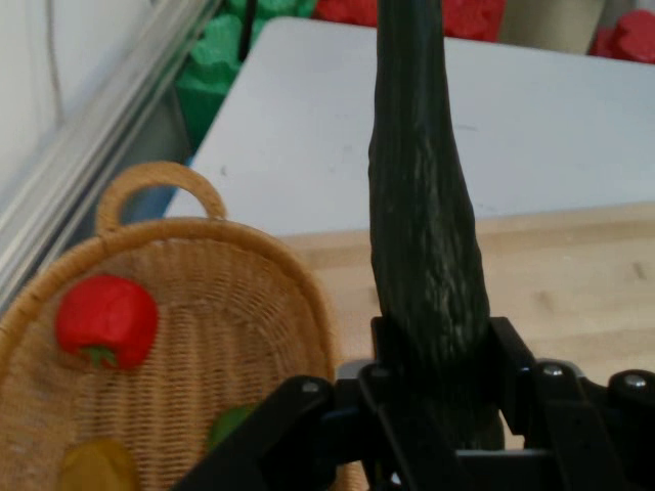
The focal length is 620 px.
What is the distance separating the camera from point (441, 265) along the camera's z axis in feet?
0.536

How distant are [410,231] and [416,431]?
0.068 m

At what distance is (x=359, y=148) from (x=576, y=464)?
2.086 ft

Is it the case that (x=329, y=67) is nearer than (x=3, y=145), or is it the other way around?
(x=3, y=145)

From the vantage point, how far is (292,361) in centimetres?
51.6

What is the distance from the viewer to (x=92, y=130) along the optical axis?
0.755 meters

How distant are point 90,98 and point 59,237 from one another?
0.676 feet

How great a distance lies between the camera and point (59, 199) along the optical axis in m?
0.689

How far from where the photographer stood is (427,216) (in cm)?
16.4

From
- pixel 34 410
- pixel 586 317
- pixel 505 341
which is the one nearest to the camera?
pixel 505 341

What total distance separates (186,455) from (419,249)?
37.6 centimetres

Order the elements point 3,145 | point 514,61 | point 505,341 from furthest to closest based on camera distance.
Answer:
point 514,61 > point 3,145 > point 505,341

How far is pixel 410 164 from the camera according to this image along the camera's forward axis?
0.542 ft

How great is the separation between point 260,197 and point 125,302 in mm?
226

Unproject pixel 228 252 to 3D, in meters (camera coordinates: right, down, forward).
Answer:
(-0.087, 0.006, 0.544)

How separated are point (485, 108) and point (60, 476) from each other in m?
0.591

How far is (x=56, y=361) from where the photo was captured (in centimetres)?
51.1

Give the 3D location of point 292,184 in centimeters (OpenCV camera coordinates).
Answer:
(-4.0, -6.7, 68.5)

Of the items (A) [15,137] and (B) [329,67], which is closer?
(A) [15,137]

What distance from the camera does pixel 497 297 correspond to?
0.583m

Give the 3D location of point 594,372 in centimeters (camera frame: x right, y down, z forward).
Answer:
(22.7, 10.9, 53.3)

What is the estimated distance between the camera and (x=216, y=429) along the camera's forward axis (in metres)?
0.436

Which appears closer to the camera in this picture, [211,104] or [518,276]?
[518,276]
